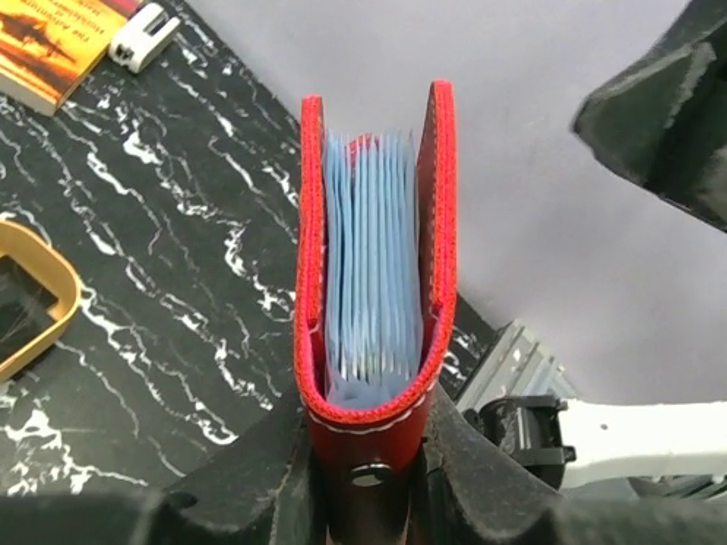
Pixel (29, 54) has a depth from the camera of 0.608 metres.
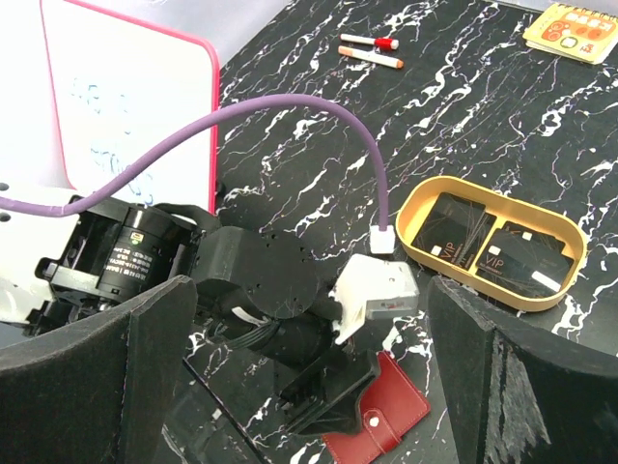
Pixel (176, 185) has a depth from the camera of 0.491 metres.
